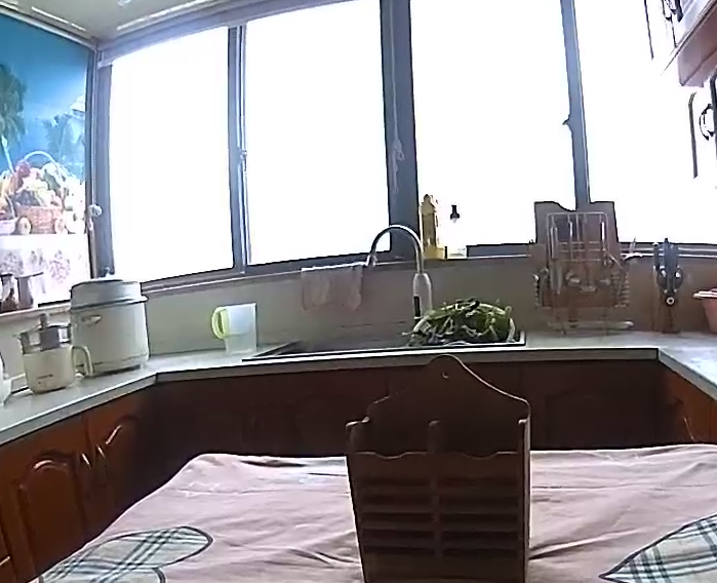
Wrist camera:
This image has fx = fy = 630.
depth to the point at (331, 430) (feet): 5.5
the point at (331, 430) / the point at (536, 492) distance (feet): 3.5
the point at (686, 351) distance to camera (feet): 4.6
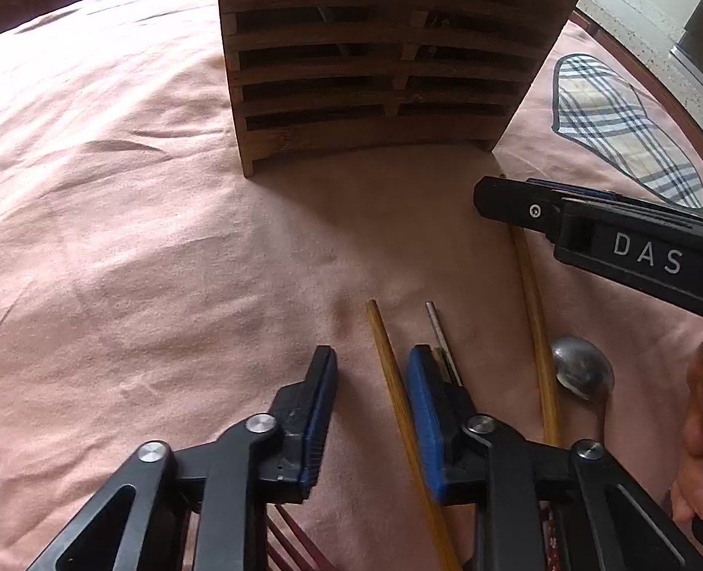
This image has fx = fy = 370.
depth to the point at (112, 76) (feet): 0.6
the point at (326, 215) / the point at (85, 466) distance (feet): 0.5
the point at (397, 44) distance to camera (feet): 0.4
